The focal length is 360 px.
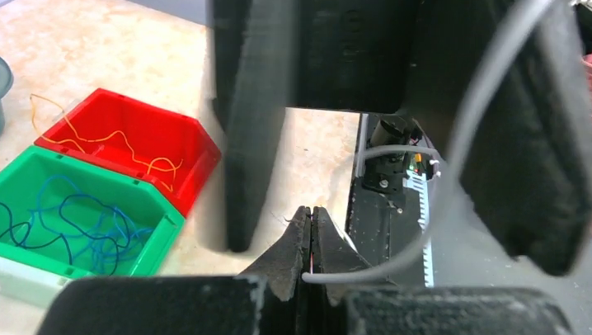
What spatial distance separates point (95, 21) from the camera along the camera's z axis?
717mm

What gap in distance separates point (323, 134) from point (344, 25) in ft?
1.774

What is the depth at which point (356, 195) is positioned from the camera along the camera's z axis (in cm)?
56.3

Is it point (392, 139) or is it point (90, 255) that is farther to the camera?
point (392, 139)

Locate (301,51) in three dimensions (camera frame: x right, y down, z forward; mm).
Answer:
(2, -35, 109)

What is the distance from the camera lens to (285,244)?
0.100m

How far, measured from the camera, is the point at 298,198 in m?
0.538

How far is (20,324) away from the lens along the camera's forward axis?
356mm

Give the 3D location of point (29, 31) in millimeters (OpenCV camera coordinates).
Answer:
(-475, -242, 652)

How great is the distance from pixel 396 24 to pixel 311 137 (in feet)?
1.736

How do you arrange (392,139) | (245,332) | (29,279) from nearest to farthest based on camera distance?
(245,332) < (29,279) < (392,139)

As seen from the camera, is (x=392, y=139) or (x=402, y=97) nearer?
(x=402, y=97)

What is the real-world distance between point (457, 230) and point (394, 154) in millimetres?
159

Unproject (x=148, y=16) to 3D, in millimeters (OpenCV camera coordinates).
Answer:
(-312, -320, 769)

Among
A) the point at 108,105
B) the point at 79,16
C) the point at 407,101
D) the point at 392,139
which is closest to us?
the point at 407,101

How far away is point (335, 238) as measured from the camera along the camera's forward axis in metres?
0.103

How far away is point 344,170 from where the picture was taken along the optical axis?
0.597 m

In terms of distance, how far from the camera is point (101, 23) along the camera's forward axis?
71.5cm

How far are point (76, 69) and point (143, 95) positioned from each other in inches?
4.86

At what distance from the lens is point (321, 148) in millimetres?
619

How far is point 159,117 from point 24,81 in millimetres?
265

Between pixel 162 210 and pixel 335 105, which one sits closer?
pixel 335 105

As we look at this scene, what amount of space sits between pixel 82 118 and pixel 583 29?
1.009 meters
